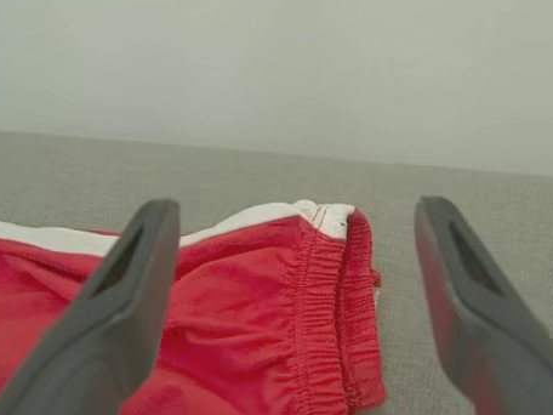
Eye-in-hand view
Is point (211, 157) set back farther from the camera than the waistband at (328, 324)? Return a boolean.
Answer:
True
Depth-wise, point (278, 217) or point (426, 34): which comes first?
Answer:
point (278, 217)
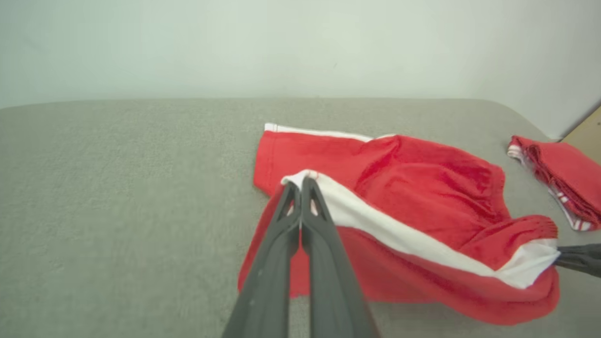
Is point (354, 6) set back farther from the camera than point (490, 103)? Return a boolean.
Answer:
False
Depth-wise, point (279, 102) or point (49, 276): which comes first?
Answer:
point (49, 276)
